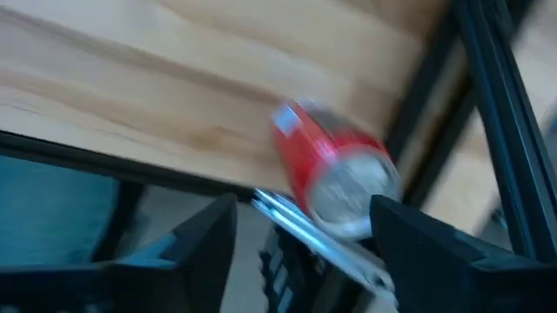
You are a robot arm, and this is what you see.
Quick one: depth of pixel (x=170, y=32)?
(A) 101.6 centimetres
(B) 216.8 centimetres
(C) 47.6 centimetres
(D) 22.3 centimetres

(D)

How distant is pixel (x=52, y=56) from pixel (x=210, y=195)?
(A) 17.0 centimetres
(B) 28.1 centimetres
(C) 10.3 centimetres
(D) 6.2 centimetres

(A)

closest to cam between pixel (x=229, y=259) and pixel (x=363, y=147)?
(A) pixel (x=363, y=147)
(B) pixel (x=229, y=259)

(B)

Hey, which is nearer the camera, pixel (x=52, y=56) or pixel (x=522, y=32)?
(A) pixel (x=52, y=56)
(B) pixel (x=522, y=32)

(A)

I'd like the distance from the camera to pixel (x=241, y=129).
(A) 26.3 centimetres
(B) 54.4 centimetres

(A)

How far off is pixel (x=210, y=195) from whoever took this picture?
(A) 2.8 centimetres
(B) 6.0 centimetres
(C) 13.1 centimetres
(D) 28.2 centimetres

(D)

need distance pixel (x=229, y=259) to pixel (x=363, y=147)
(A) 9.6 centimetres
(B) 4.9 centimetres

(A)

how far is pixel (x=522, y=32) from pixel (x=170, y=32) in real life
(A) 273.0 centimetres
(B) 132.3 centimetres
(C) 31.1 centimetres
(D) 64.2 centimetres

(C)

